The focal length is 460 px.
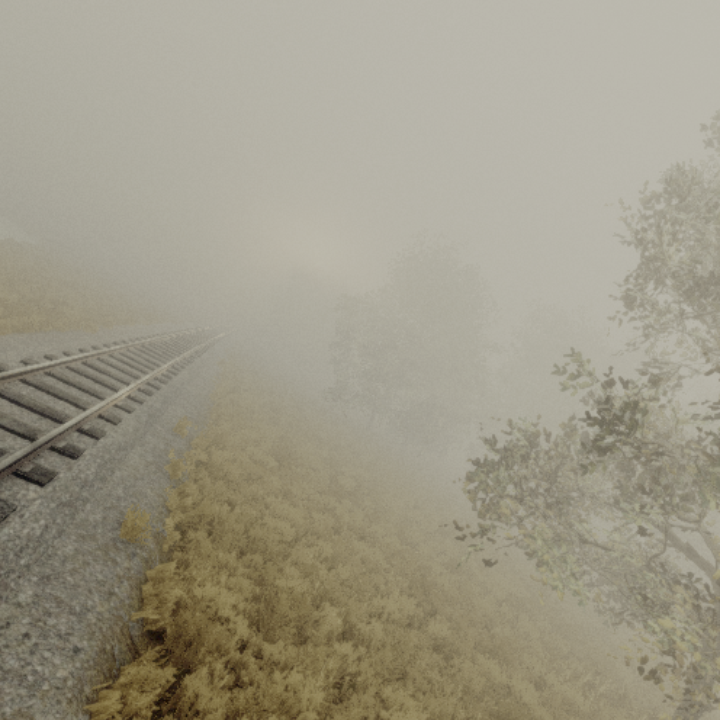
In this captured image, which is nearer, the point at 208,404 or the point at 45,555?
the point at 45,555

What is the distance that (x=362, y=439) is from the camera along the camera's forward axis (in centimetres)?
3303

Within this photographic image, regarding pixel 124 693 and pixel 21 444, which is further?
pixel 21 444

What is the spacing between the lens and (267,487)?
12289 millimetres

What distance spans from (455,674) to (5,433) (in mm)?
8590

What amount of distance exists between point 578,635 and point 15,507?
15.2 meters

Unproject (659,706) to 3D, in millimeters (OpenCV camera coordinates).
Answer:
(8464, 9764, 12671)

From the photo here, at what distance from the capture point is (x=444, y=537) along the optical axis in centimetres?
1827

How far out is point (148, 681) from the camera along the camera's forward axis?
4.73 meters

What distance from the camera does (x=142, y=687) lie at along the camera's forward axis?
491cm

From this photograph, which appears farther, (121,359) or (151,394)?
(121,359)

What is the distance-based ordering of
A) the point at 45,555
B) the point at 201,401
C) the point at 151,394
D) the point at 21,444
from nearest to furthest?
the point at 45,555, the point at 21,444, the point at 151,394, the point at 201,401

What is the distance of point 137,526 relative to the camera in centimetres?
659

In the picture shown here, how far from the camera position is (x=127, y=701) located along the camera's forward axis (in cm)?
451

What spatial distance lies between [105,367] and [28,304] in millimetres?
5035

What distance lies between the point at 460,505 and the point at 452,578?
1461 cm

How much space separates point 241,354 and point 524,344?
87.2 feet

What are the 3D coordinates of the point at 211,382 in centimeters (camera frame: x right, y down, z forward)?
(-713, 111, 2278)

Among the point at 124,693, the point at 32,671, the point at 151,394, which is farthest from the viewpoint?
the point at 151,394

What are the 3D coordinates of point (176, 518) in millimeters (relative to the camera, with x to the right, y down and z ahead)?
(-3175, 2775, 8229)

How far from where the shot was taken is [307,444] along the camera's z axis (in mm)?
20455

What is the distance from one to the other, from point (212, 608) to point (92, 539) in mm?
1812
